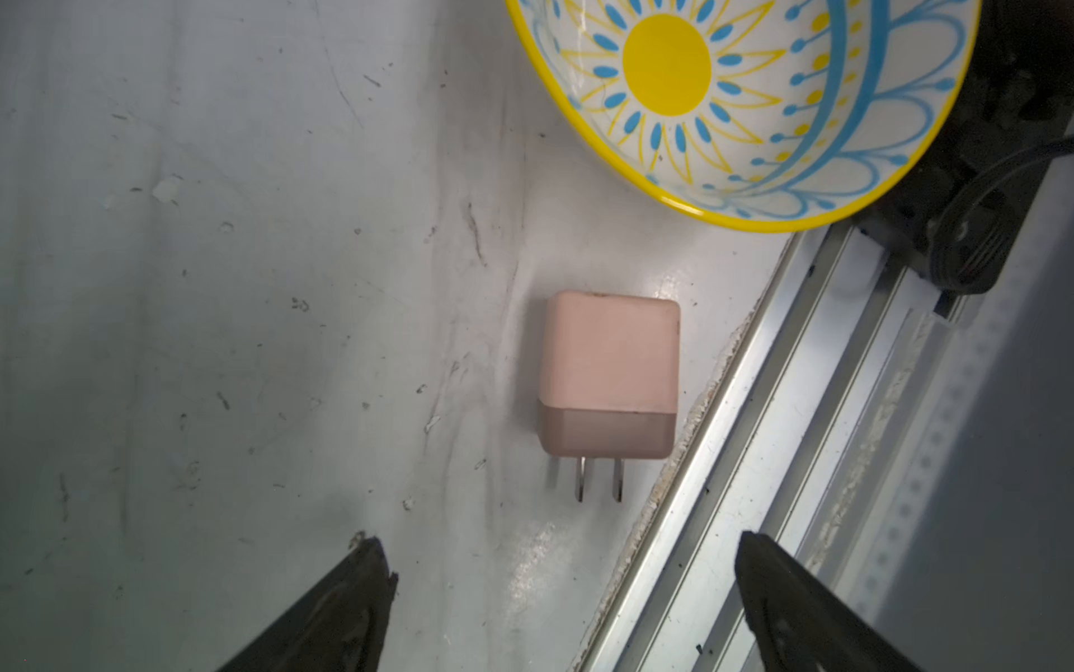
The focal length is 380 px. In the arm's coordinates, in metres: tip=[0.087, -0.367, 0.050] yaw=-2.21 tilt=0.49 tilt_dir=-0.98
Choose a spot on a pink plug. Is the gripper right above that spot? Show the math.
Pink plug: pixel (610, 372)
Going straight down, the gripper lands at: (533, 491)
Gap right in the image ≈ 0.017 m
Gap up in the image ≈ 0.041 m
Image right, in the arm's axes = (cos(yaw), sin(yaw)) = (cos(-2.21), sin(-2.21)) = (-0.597, -0.803)
Image up, in the arm's axes = (-sin(yaw), cos(yaw)) = (0.803, -0.597)
Move = gap right * image right + gap up * image up = 0.017 * (-0.597, -0.803) + 0.041 * (0.803, -0.597) = (0.023, -0.038) m
Target = tip + move = (0.087, -0.367) + (0.023, -0.038) = (0.110, -0.405) m
Length of the move = sqrt(0.023^2 + (-0.038)^2) = 0.044 m
Lined up (within 0.02 m)? 0.044 >= 0.02, so no
